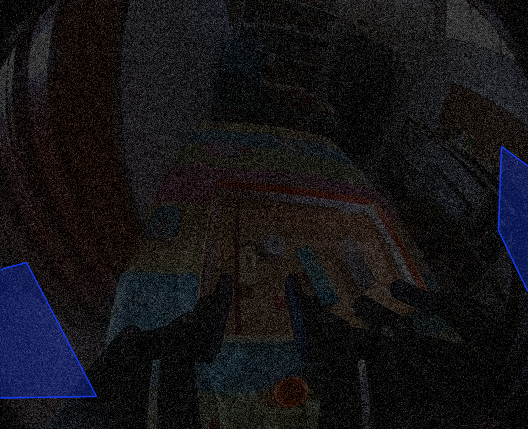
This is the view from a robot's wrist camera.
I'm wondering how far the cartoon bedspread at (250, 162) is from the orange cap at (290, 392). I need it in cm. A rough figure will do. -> 42 cm
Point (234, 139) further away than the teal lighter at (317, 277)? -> Yep
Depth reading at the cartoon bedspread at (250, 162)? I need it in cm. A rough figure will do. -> 44 cm
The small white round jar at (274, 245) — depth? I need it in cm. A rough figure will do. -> 25 cm
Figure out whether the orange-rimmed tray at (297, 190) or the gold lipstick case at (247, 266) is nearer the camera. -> The gold lipstick case
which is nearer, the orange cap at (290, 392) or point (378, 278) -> The orange cap at (290, 392)
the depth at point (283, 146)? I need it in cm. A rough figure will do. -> 55 cm
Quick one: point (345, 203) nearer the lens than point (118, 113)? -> Nope
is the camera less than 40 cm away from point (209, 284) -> Yep
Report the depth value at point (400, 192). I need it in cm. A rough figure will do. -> 136 cm
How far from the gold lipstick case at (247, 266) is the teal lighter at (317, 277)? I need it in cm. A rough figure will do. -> 8 cm
